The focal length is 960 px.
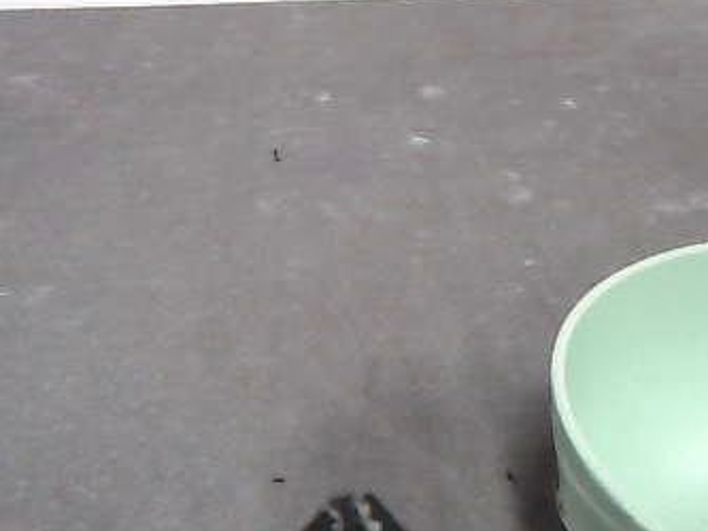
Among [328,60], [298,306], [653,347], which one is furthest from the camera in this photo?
[328,60]

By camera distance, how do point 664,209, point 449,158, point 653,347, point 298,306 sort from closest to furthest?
point 653,347
point 298,306
point 664,209
point 449,158

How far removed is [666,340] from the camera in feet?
0.910

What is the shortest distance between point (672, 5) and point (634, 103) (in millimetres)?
214

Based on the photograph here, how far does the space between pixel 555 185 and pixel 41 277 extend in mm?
249

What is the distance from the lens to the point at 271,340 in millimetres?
373

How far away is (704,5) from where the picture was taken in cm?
74.3

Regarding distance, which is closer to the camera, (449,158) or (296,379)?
(296,379)

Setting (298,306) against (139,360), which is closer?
(139,360)

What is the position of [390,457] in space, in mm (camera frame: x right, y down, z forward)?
(12, 64, 315)

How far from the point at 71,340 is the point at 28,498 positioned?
86 mm

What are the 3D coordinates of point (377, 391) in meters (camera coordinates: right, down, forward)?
(0.008, 0.046, 0.345)

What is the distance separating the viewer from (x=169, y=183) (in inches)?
19.48

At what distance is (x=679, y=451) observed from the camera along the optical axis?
28.3cm

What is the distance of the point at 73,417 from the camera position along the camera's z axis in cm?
33.4

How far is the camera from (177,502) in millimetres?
298

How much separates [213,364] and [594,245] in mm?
182

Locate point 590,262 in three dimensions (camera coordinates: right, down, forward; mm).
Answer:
(103, -1, 421)

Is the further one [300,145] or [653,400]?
[300,145]

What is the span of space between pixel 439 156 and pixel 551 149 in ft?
0.201

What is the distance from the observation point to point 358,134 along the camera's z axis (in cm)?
54.7

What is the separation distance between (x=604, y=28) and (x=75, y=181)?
39.9 cm

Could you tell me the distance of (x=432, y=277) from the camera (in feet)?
1.351
